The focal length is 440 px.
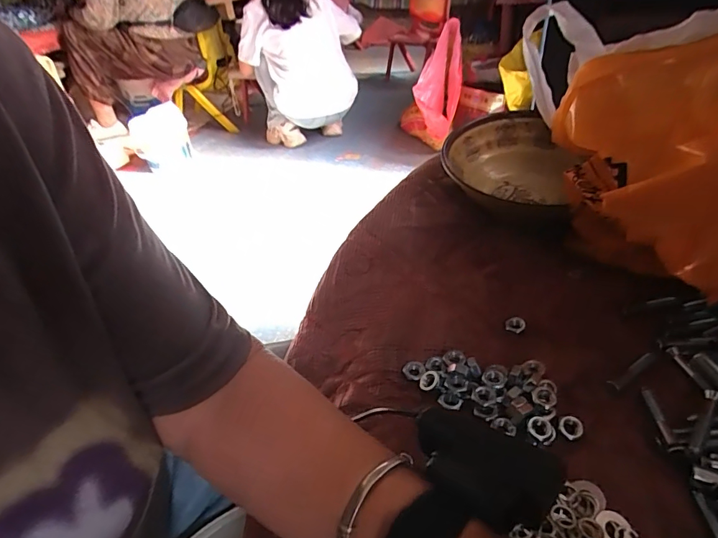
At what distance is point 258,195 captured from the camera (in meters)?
2.086

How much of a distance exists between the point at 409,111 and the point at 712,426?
1884mm

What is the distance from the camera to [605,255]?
1.270ft

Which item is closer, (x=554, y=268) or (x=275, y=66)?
(x=554, y=268)

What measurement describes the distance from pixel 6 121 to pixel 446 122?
1553 millimetres

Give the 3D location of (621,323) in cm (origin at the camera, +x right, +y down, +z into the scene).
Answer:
(21.7, 4.5, 34.4)

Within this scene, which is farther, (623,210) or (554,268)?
(554,268)

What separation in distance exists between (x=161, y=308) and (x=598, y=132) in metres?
0.316

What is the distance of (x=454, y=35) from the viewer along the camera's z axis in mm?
1648

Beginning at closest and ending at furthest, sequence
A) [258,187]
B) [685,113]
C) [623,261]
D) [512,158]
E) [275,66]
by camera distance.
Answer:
[685,113] < [623,261] < [512,158] < [275,66] < [258,187]

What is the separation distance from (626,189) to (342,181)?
5.372 ft

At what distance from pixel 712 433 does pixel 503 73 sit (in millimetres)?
1460

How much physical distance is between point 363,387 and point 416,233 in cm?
17.8

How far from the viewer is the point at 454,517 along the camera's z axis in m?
0.183

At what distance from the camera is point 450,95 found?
1672 millimetres

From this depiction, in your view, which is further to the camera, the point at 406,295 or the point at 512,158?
the point at 512,158

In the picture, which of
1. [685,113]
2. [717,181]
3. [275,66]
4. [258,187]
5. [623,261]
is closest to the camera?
[717,181]

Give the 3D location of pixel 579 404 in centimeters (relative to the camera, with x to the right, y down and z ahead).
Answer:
(15.5, 9.5, 29.3)

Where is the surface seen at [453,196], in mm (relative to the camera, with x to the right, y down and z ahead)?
(107, -81, 488)

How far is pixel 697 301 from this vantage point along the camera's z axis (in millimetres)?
353

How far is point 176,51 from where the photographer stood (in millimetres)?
2047

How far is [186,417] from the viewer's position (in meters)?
0.266

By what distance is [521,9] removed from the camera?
203.9cm
